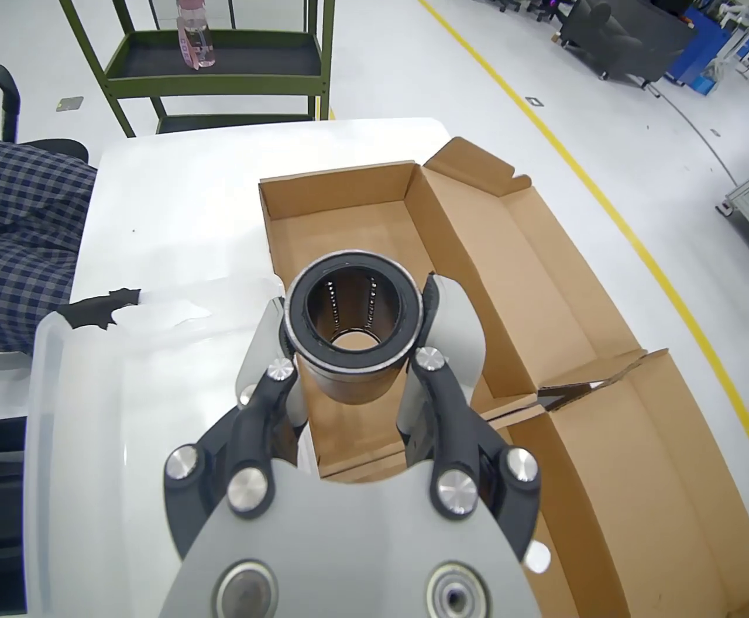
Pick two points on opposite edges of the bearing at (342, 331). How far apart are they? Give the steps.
True span ≈ 5.2 cm
Endpoints: (303, 358), (414, 283)
Apparent span = √((414 − 303)² + (358 − 283)²) = 134 px
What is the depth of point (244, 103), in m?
1.358
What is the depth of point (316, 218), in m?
0.394
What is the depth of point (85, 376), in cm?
27.4
